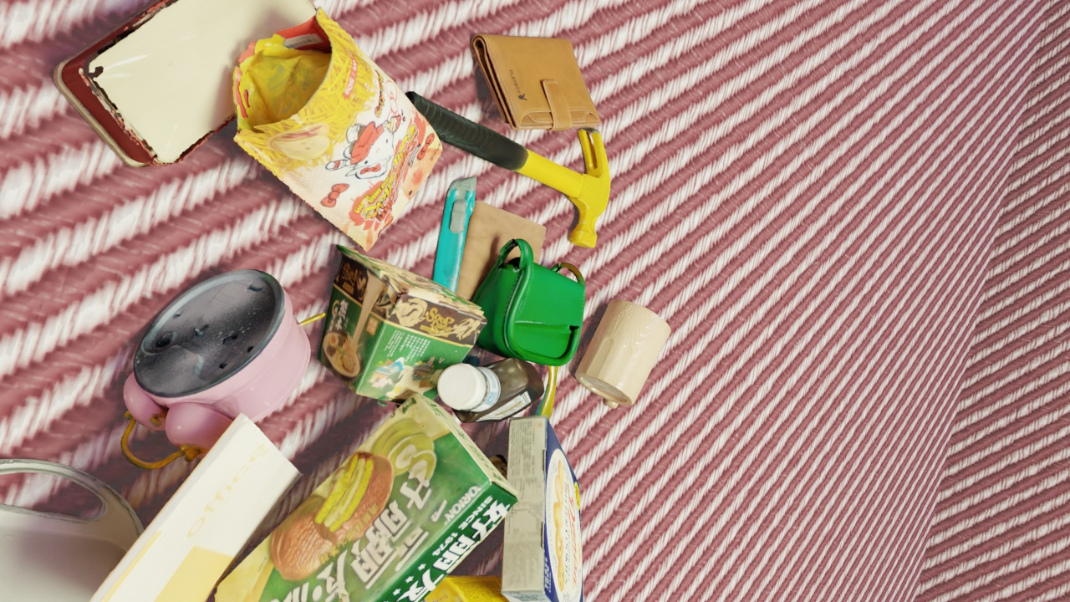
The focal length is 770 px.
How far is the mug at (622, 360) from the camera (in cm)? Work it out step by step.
Endpoints: (650, 310), (604, 403)
True size: about 12.9 cm
Size in pixels = sqrt((650 - 604)^2 + (403 - 310)^2) = 104 px
Distance = focal length * true size / size in pixels = 770 * 12.9 / 104 = 95.5 cm
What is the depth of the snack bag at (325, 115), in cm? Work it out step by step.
Endpoints: (246, 49), (414, 193)
True size: about 17.2 cm
Size in pixels = sqrt((414 - 246)^2 + (193 - 49)^2) = 221 px
Distance = focal length * true size / size in pixels = 770 * 17.2 / 221 = 59.9 cm
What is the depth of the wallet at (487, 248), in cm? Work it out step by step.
Endpoints: (495, 207), (470, 300)
True size: about 10.2 cm
Size in pixels = sqrt((495 - 470)^2 + (300 - 207)^2) = 96 px
Distance = focal length * true size / size in pixels = 770 * 10.2 / 96 = 81.8 cm
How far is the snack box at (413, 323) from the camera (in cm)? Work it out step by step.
Endpoints: (331, 285), (475, 343)
True size: about 13.7 cm
Size in pixels = sqrt((475 - 331)^2 + (343 - 285)^2) = 155 px
Distance = focal length * true size / size in pixels = 770 * 13.7 / 155 = 68.1 cm
